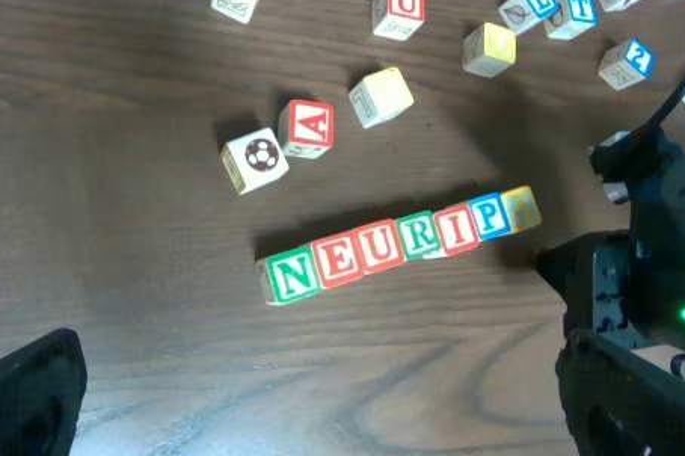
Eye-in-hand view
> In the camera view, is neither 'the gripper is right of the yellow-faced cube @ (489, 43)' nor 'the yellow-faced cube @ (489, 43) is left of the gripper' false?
no
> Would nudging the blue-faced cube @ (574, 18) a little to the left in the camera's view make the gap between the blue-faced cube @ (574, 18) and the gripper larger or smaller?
smaller
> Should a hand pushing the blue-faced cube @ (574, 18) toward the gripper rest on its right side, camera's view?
yes
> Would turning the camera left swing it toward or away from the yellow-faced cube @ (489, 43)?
away from
